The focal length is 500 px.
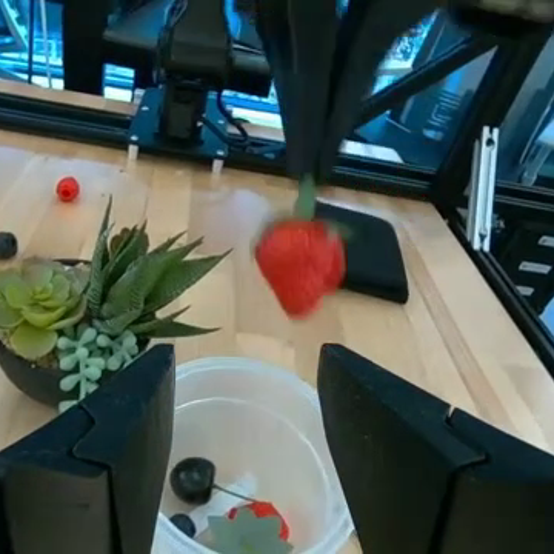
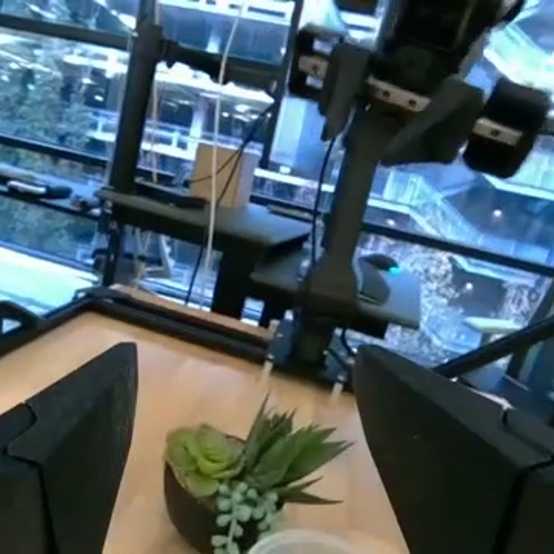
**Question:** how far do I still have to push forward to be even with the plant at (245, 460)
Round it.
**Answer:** 0.22 m

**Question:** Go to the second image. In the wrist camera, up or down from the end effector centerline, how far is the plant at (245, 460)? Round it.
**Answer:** down: 0.20 m

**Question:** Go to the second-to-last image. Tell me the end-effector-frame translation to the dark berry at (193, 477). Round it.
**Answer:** left: 0.02 m, then down: 0.14 m, then forward: 0.13 m

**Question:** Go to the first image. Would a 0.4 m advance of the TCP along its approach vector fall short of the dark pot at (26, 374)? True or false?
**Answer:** false

